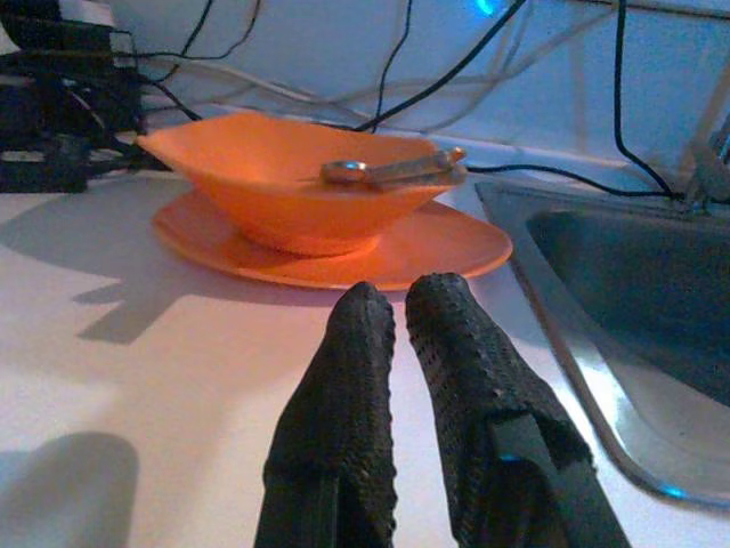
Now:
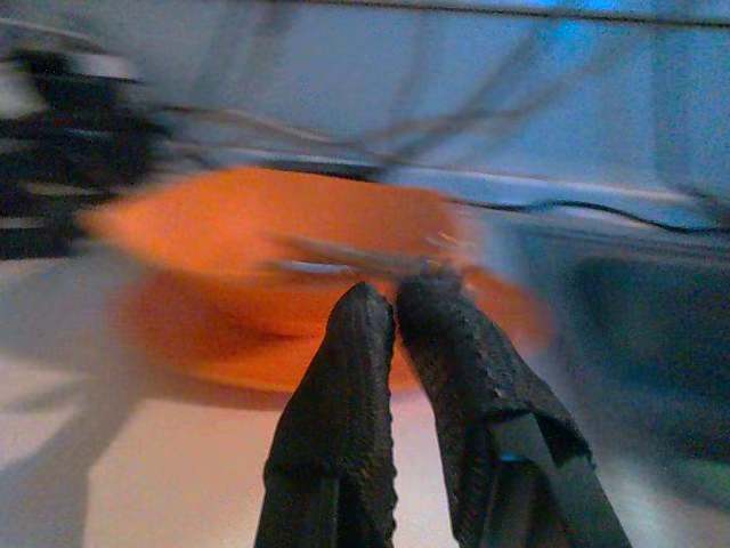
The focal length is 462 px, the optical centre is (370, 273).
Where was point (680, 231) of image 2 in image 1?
[626, 194]
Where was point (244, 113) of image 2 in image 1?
[234, 70]
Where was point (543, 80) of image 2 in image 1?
[514, 52]
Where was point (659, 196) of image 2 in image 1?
[610, 164]
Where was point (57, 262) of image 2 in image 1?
[71, 192]
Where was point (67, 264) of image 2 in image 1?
[82, 194]
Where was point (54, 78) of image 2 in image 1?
[48, 22]
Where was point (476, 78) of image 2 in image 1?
[455, 46]
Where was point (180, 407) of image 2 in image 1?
[219, 296]
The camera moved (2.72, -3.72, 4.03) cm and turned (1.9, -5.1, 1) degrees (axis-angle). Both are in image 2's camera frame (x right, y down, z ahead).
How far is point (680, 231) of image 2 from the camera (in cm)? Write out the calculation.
Same point in image 1: (626, 194)
Lens distortion: small
Without the rotation = (626, 194) rotated by (-1.9, 5.1, -1) degrees = (680, 201)
Disparity in y = 201 - 231 = -30 px
Pixels from centre = 201 - 273 = -72 px
Depth = (focal length * move down - pixels from centre * move ahead) / disparity = (462 * (-3.72) - (-72) * 4.03) / (-30) = (-1718.64 - (-290.16)) / (-30) = -1428.48 / (-30) = 47.6 cm
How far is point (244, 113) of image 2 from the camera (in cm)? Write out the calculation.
Same point in image 1: (234, 70)
Lens distortion: small
Without the rotation = (234, 70) rotated by (-1.9, 5.1, -1) degrees = (276, 94)
Disparity in x = 276 - 244 = 32 px
Pixels from centre = 276 - 370 = -94 px
Depth = (focal length * move right - pixels from centre * move ahead) / disparity = (462 * 2.72 - (-94) * 4.03) / 32 = (1256.64 - (-378.82)) / 32 = 1635.46 / 32 = 51.1 cm
